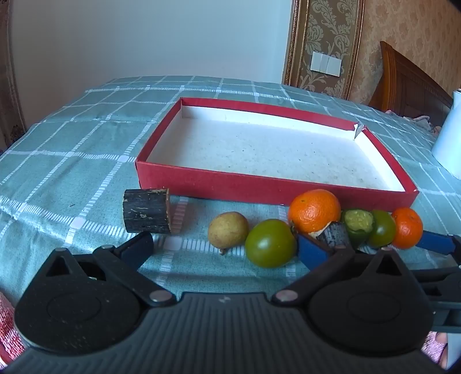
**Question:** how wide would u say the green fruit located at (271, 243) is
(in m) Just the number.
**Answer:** 0.033

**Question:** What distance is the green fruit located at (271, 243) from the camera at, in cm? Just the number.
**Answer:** 12.9

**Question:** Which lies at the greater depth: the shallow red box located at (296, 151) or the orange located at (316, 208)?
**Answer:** shallow red box

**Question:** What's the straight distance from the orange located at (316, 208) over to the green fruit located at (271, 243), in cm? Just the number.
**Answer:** 4.5

